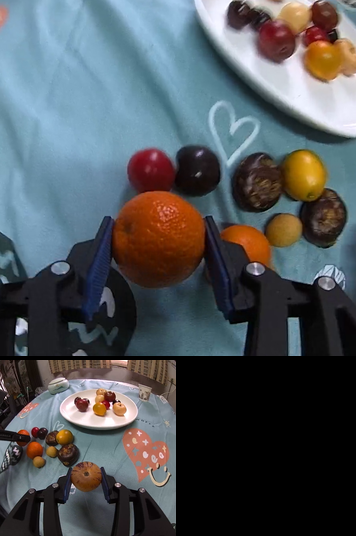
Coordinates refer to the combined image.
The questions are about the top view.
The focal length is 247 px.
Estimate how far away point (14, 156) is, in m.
0.162
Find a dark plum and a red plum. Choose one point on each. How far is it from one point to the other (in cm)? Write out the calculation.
Dark plum: pixel (197, 169), depth ≈ 15.4 cm
Red plum: pixel (151, 169), depth ≈ 14.7 cm
Gap in the image plane ≈ 2.9 cm
Depth gap = 15.4 - 14.7 = 0.7 cm
Total distance = √(gap in the image plane² + depth gap²) = √(2.9² + 0.7²) = 3.0 cm
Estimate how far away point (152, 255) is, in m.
0.091
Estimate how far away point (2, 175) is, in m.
0.156
